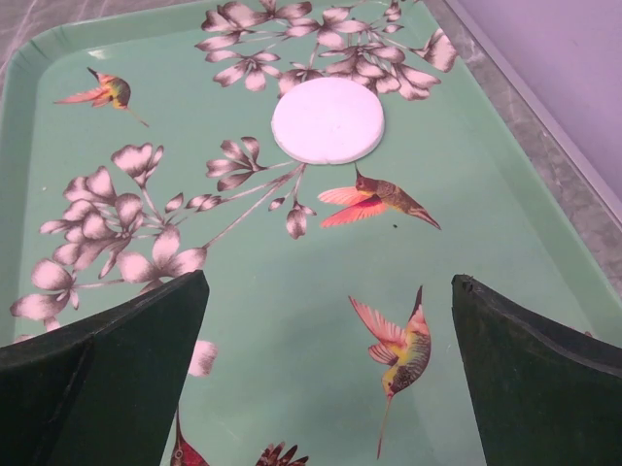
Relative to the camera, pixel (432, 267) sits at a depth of 23 centimeters.
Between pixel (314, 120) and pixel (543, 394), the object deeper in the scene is pixel (314, 120).
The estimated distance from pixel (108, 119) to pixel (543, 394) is 31 centimeters.
